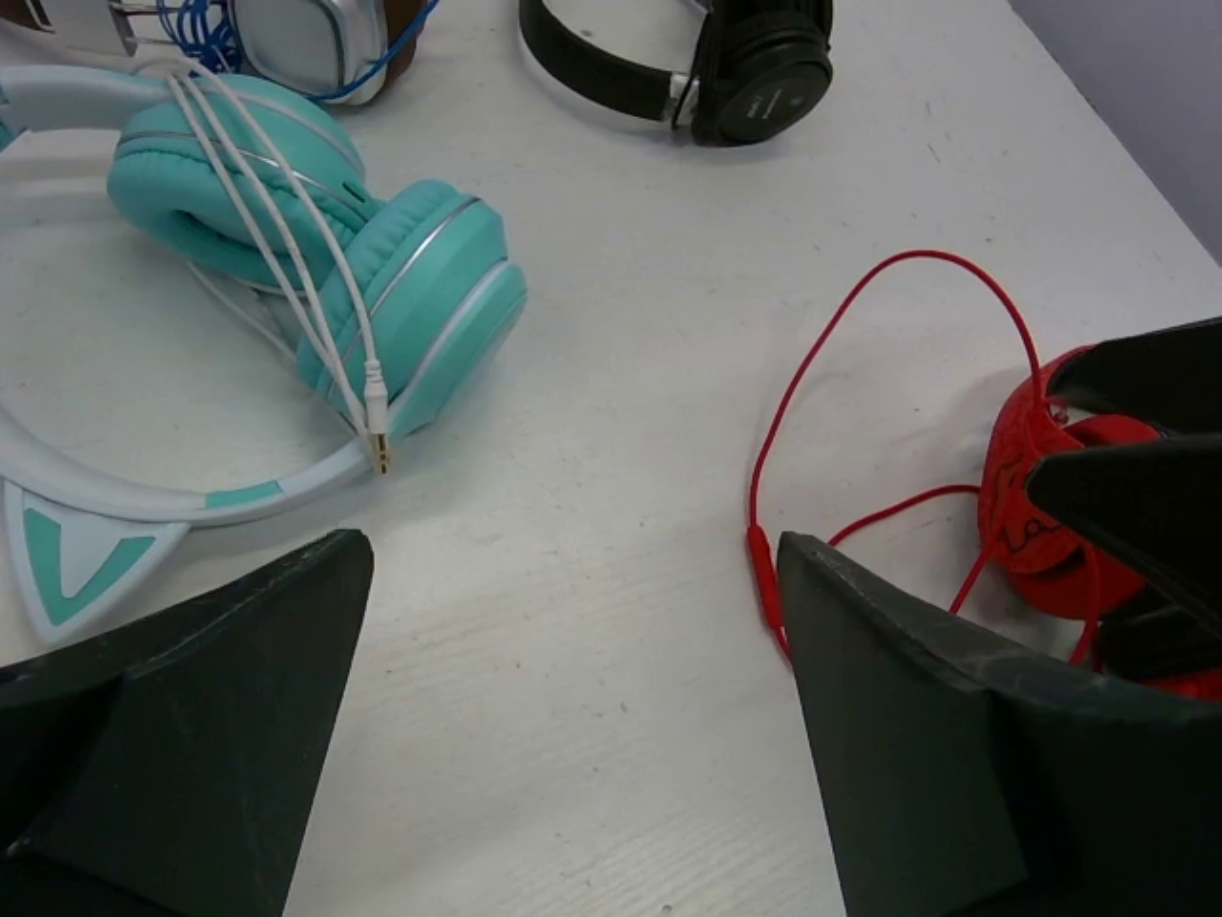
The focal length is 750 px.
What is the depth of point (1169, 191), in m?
0.58
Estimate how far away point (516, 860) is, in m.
0.24
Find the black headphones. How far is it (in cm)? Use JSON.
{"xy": [760, 67], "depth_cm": 36.8}
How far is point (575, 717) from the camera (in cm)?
26.7
